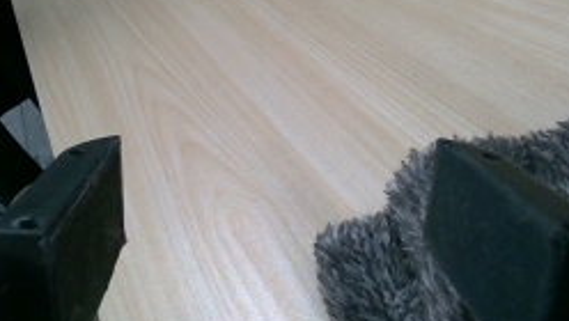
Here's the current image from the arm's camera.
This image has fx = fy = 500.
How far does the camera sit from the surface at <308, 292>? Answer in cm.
16.6cm

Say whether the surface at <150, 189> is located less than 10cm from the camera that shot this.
No

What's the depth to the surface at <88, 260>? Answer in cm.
7.7cm

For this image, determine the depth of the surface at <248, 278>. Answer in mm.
178mm

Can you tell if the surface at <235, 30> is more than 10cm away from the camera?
Yes

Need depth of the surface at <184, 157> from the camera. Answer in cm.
22.4cm

